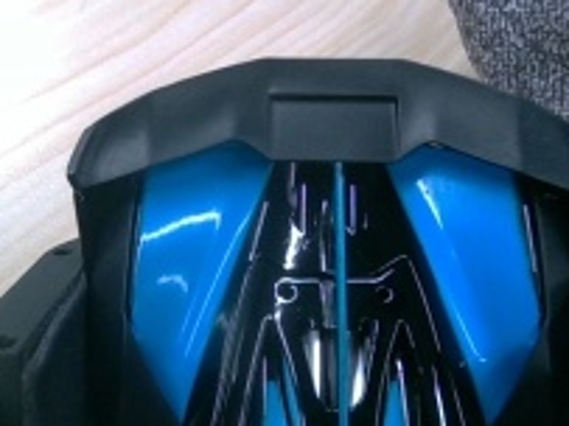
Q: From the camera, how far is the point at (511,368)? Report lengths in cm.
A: around 7.5 centimeters
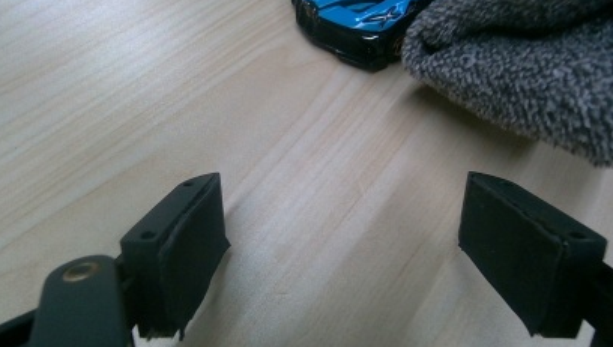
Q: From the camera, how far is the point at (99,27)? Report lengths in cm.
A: around 14.8 centimeters
